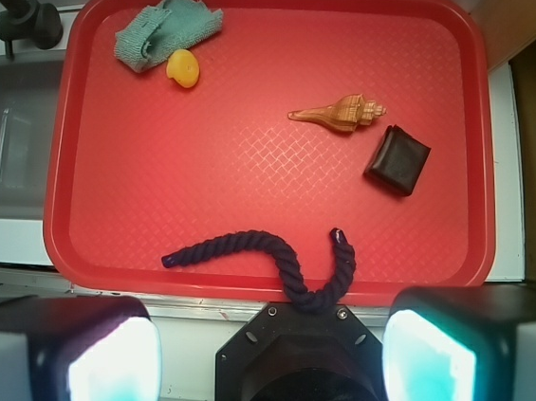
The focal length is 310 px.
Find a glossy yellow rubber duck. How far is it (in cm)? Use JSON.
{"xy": [183, 69], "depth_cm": 28.4}
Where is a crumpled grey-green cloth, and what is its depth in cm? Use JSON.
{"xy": [166, 27], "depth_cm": 30.1}
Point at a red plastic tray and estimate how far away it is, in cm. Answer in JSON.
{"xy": [275, 1], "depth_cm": 30.5}
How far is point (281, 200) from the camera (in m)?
0.292
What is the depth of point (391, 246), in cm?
28.4
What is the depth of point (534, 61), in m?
0.270
